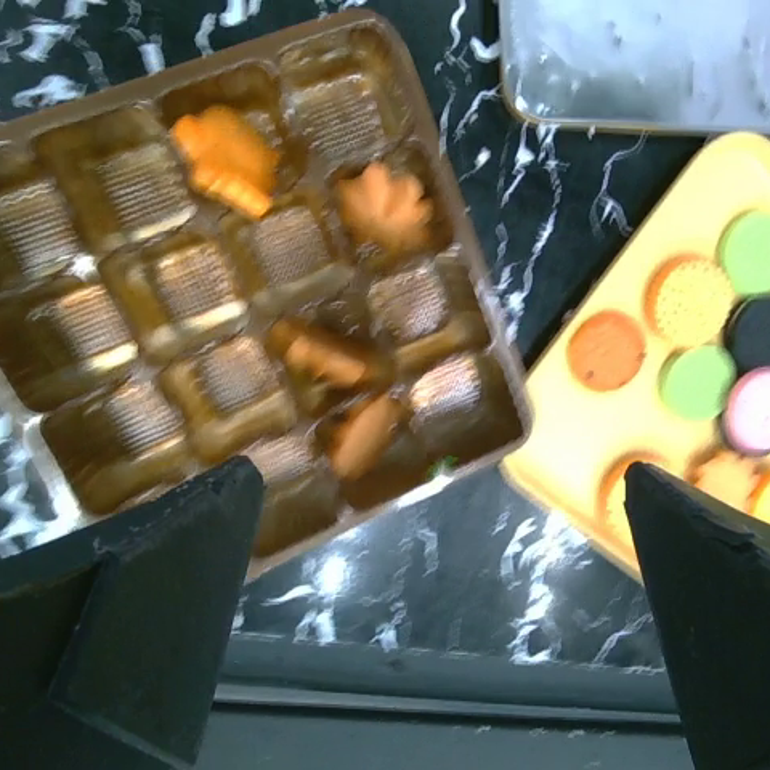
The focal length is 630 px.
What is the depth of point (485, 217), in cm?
30.3
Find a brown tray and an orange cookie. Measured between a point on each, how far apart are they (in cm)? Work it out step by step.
Brown tray: pixel (111, 305), depth ≈ 25.6 cm
Orange cookie: pixel (607, 344), depth ≈ 32.3 cm
Difference across the image ≈ 22.1 cm
Depth difference = 32.3 - 25.6 = 6.7 cm
Distance = √(difference across the image² + depth difference²) = √(22.1² + 6.7²) = 23.1 cm
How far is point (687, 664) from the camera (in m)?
0.112
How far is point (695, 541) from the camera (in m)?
0.108
